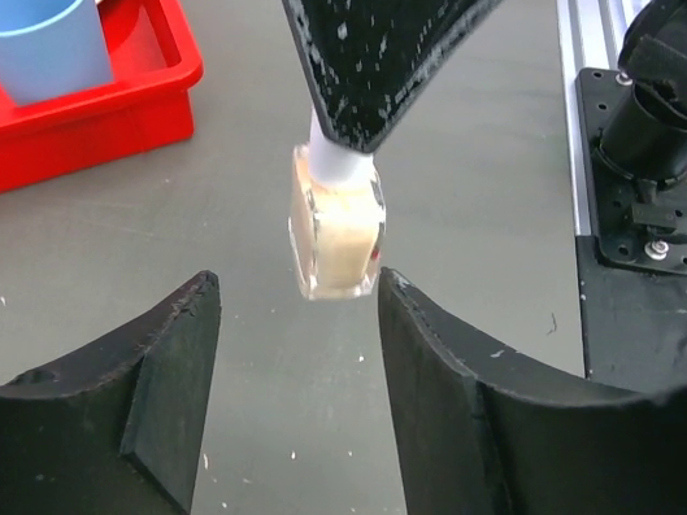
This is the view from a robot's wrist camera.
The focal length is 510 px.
**Does the blue cup fail to be farther from the camera than the bottle located at x=337, y=210?**
no

**If the image were displayed upside down on a monitor, which of the blue cup or the bottle located at x=337, y=210 would a viewer see further down the screen?**
the blue cup

**Taking x as the pixel column, increasing rightward, which object would argmin over x return: the bottle located at x=337, y=210 or the blue cup?**
the blue cup

**From the camera's view, which way should the blue cup be slid if it is meant to get closer to the bottle located at x=337, y=210 sideways: left or right?**
right

**Turn the image a quarter turn counterclockwise. Which of the blue cup or the bottle located at x=337, y=210 would then be further right?**
the bottle

**Does the blue cup fail to be nearer the camera than the bottle located at x=337, y=210?**
yes

